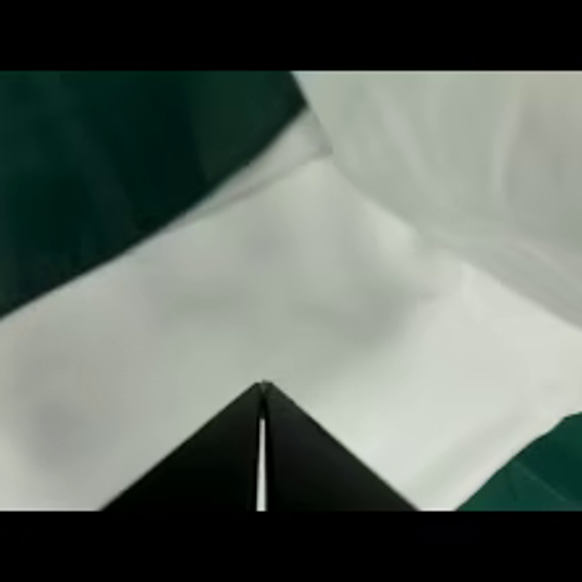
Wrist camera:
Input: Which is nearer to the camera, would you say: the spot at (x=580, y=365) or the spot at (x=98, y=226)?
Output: spot at (x=98, y=226)
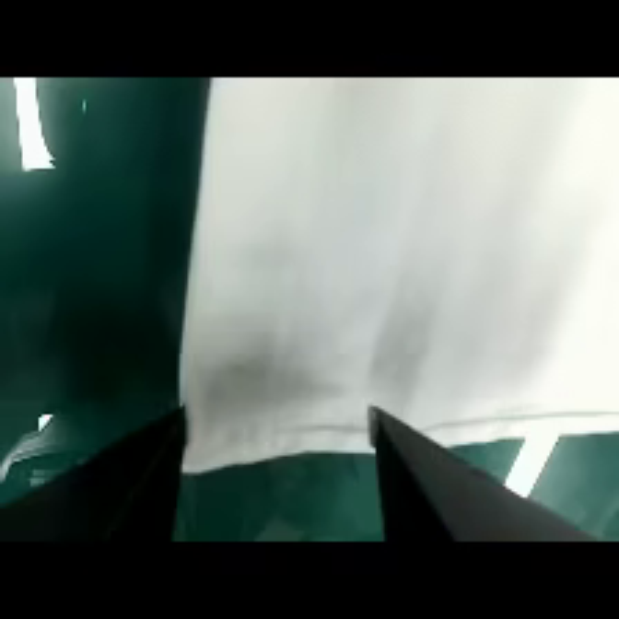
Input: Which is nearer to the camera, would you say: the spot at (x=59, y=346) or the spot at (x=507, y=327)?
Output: spot at (x=59, y=346)
